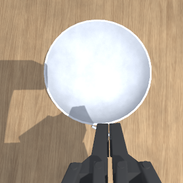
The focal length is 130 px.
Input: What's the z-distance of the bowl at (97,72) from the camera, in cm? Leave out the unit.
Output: 27.3
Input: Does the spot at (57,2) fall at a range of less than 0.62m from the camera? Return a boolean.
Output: true
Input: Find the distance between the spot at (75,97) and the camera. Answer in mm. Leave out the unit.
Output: 259
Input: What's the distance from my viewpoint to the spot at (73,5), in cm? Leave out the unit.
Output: 30.5
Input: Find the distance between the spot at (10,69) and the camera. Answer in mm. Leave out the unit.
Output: 291
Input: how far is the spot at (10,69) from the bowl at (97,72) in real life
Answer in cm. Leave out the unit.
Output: 17.8
